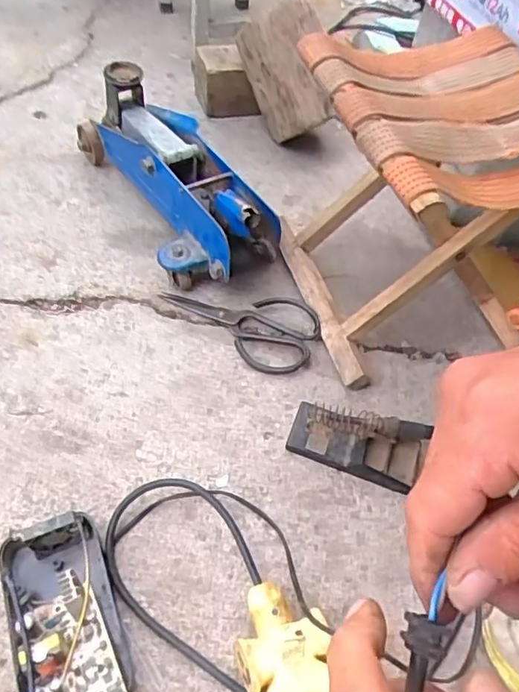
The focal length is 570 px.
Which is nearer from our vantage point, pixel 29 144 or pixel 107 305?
pixel 107 305

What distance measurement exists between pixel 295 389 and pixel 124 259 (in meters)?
0.315

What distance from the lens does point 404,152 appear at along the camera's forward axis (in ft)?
1.739

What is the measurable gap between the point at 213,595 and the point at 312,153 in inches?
29.51

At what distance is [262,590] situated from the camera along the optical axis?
0.522 m

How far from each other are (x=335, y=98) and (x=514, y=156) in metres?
0.192

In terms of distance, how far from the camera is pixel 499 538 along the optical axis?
0.191 m

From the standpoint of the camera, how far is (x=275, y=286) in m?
0.795

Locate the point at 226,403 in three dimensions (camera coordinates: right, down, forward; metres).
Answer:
(-0.040, 0.069, 0.680)

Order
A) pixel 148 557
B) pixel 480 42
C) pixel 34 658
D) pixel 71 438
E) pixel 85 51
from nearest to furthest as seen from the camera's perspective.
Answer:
pixel 34 658, pixel 148 557, pixel 71 438, pixel 480 42, pixel 85 51

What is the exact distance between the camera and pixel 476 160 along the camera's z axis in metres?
0.563

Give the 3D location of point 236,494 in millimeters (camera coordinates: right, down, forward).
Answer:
(-26, 161, 615)

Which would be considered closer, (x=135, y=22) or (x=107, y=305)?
(x=107, y=305)

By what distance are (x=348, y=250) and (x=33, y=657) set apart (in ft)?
2.140

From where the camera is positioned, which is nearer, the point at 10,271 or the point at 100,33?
the point at 10,271

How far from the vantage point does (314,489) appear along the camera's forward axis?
62.7 cm

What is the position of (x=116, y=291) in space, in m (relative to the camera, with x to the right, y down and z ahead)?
(-0.195, -0.074, 0.772)

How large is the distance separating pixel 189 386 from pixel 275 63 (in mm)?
549

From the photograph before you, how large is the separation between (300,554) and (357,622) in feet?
1.365

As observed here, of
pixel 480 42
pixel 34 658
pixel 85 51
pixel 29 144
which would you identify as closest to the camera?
pixel 34 658

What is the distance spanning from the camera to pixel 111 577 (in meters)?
0.540

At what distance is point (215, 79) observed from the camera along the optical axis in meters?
0.971

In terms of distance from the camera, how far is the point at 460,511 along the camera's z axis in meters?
0.189
